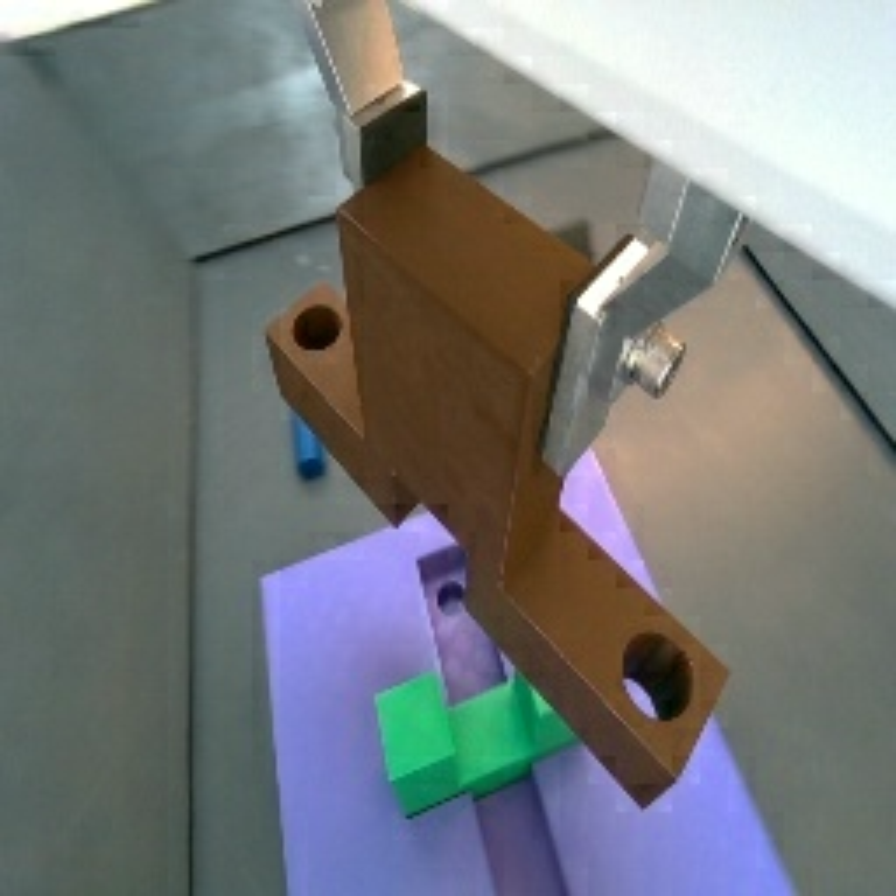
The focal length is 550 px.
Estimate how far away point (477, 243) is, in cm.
14.0
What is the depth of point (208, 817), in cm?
33.9
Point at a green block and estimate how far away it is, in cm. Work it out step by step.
Location: (414, 729)
Edges: (386, 751), (448, 738)
Apparent size = √((448 - 386)² + (751 - 738)²) = 63 px
Real size ≈ 2.8 cm
Distance from the camera = focal length × real size / apparent size = 550 × 2.8 / 63 = 24.4 cm
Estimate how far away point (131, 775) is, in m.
0.322
